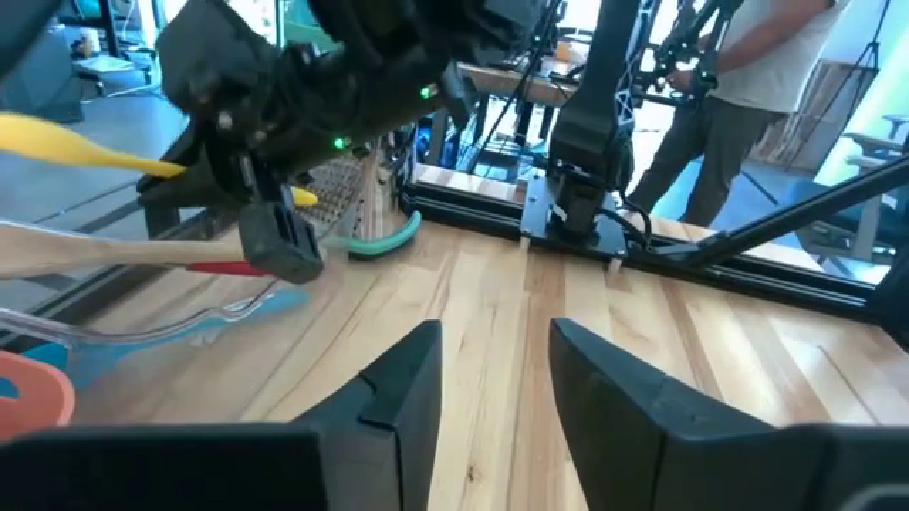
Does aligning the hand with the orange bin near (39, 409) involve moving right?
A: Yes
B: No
B
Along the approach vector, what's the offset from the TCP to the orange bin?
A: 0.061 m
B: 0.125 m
A
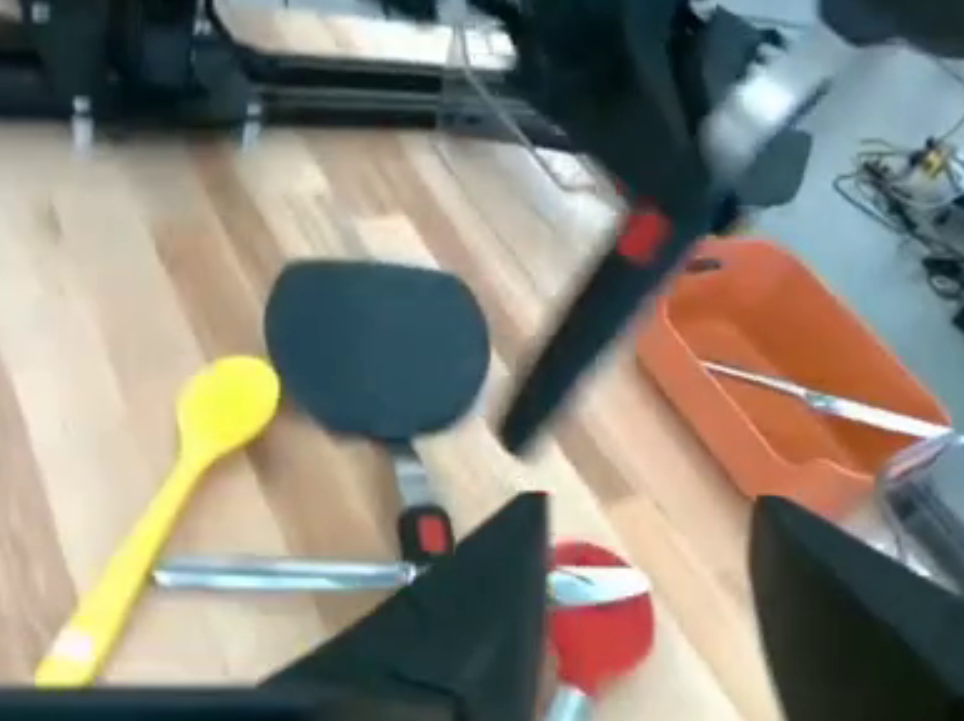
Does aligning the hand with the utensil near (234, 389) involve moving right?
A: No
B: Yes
A
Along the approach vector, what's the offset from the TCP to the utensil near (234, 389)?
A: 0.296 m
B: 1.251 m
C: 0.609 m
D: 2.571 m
A
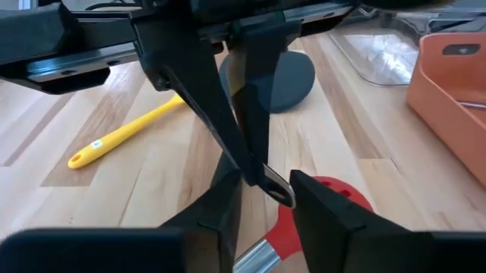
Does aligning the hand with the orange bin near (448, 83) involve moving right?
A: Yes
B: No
A
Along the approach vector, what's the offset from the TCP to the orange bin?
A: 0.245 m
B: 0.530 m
A
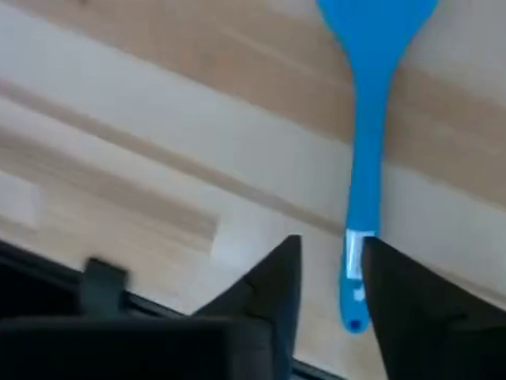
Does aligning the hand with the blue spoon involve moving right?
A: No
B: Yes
B
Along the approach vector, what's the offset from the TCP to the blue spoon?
0.024 m.
